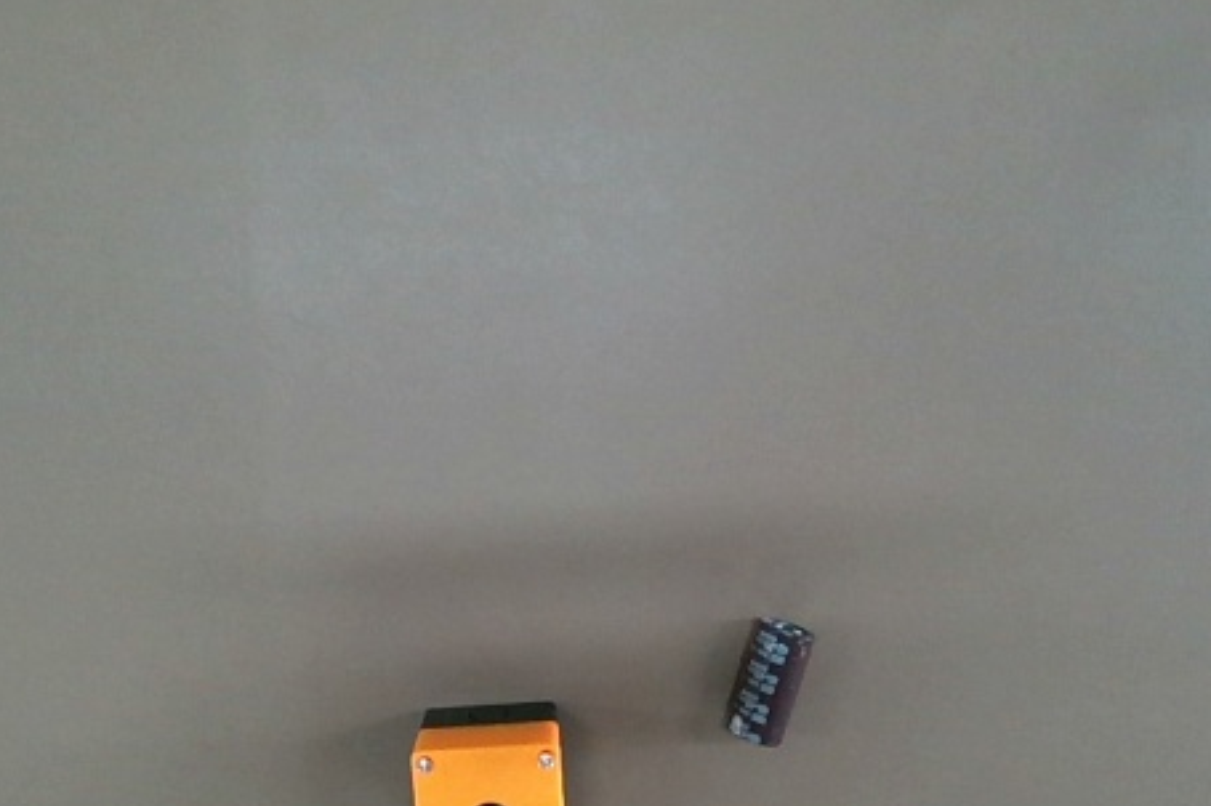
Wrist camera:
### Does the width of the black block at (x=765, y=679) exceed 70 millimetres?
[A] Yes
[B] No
B

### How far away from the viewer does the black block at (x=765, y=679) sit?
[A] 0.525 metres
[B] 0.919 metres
A

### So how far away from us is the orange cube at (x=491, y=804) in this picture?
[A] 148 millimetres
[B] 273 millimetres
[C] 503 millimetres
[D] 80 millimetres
C

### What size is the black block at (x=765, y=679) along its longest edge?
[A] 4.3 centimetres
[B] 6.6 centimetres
B

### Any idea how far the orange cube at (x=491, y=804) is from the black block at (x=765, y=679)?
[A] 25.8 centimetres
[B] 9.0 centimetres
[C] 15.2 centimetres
C

